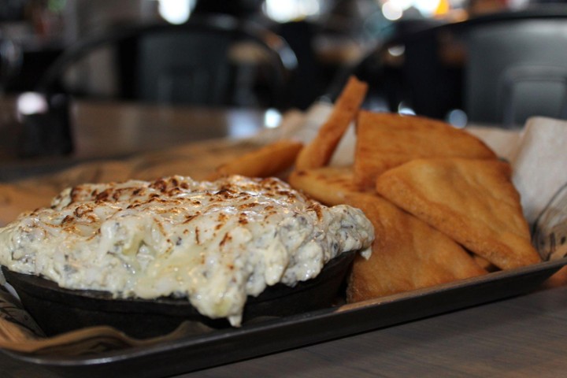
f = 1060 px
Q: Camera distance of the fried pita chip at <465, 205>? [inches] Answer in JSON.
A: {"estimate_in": 23.1}
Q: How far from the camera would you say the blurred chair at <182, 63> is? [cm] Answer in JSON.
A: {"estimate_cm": 151.7}
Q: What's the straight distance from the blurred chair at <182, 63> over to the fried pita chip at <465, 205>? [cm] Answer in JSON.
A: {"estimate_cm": 98.0}
